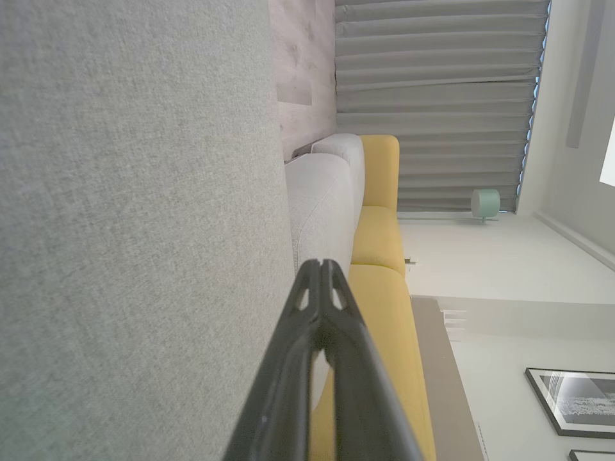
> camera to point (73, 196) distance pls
0.4 feet.
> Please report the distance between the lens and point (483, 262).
7.8 feet.
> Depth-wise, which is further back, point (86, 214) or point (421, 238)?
Point (421, 238).
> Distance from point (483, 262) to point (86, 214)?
8.8 feet.
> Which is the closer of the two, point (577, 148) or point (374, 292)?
Point (374, 292).
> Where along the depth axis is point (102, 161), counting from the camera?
0.4 feet.
